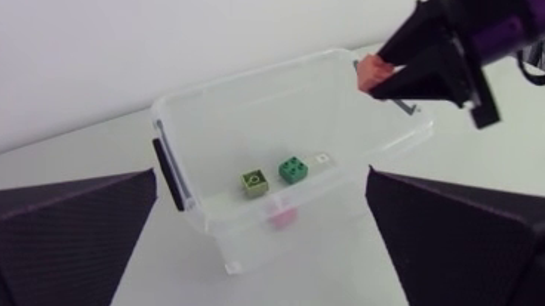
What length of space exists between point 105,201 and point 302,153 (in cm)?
47.9

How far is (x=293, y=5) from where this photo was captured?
65.5 cm

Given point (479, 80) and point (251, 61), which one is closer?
point (479, 80)

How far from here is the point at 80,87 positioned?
0.55 meters

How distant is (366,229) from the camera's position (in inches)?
17.94

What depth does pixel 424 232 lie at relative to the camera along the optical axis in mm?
76

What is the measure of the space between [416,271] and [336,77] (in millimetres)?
422

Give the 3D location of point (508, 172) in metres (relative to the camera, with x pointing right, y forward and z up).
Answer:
(0.435, 0.512, -0.056)

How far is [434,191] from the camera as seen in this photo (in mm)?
73

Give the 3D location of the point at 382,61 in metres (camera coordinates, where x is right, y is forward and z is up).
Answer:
(0.102, 0.288, 0.081)

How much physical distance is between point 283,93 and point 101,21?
0.34m

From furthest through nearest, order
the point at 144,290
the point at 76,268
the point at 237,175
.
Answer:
the point at 237,175 > the point at 144,290 > the point at 76,268

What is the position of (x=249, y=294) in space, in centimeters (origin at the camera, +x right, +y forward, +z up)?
(-2.6, 39.1, -17.8)

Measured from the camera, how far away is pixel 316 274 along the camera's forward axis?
1.347 feet

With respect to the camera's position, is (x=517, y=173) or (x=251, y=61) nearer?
(x=517, y=173)

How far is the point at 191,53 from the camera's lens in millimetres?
619

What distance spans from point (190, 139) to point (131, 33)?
0.858 ft

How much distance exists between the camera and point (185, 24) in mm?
571

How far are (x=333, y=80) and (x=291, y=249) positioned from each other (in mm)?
246

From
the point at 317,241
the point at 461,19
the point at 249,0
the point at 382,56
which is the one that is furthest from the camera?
the point at 249,0

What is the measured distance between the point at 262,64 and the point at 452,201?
690 millimetres

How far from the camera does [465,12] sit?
7.87 inches

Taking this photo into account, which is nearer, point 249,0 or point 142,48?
point 142,48
